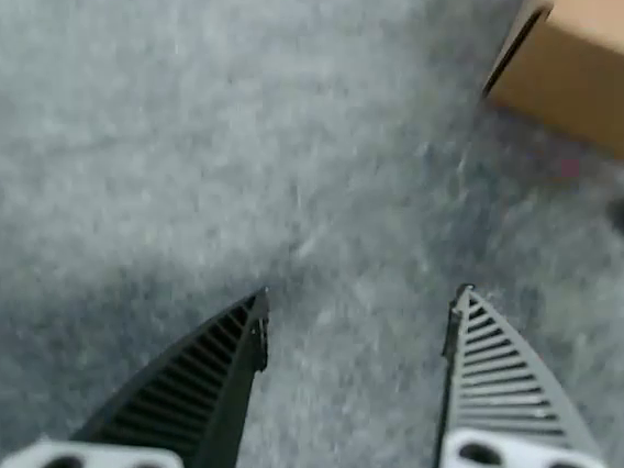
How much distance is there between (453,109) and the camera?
0.725 ft

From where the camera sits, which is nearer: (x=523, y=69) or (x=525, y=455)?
(x=525, y=455)

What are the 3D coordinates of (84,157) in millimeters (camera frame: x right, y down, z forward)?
(-92, -31, 197)

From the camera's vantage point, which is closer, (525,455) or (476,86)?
(525,455)

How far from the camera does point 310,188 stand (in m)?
0.198

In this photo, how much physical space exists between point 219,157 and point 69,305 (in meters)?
0.079

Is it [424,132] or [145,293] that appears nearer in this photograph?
[145,293]

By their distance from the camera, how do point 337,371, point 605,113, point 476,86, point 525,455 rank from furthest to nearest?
point 476,86 → point 605,113 → point 337,371 → point 525,455

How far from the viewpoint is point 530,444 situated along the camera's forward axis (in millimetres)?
78

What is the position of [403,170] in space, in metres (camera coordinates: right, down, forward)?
(0.038, -0.026, 0.205)

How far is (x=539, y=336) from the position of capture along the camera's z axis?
0.589ft

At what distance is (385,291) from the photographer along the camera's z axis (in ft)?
0.597

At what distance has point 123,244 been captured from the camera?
183mm

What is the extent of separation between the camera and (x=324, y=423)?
16.2 cm

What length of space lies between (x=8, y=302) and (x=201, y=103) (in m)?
0.107

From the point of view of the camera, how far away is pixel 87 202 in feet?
0.619

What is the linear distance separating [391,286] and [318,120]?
79 mm

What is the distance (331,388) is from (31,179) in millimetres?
139

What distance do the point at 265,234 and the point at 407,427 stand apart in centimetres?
8.3

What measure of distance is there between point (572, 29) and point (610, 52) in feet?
0.050

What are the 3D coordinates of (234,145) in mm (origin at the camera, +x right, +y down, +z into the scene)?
(-32, -37, 205)

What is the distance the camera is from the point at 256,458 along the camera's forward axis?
0.156 m

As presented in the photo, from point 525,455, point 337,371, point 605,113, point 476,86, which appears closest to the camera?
point 525,455
